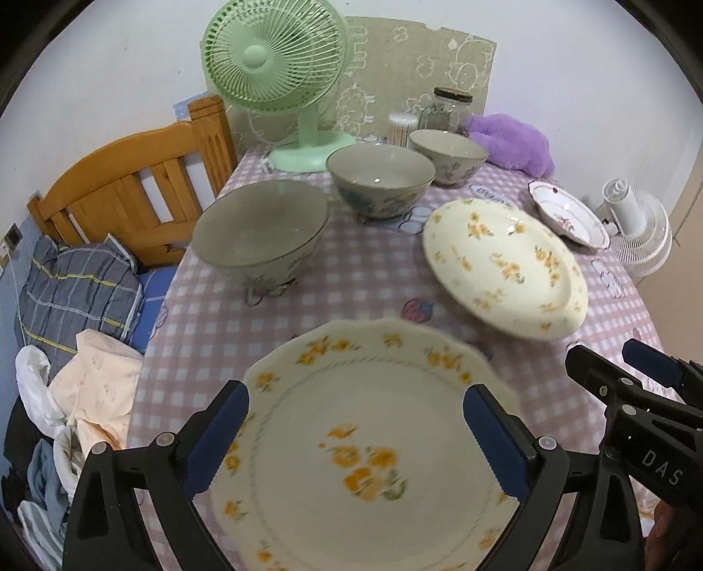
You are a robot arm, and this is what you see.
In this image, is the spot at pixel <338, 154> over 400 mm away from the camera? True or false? False
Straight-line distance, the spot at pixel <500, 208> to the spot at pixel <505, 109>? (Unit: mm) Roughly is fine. 366
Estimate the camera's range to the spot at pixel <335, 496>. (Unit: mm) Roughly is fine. 153
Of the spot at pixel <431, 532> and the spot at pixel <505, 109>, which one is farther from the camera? spot at pixel <505, 109>
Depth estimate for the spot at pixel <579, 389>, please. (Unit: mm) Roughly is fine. 191
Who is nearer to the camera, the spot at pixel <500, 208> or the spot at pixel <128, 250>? spot at pixel <500, 208>
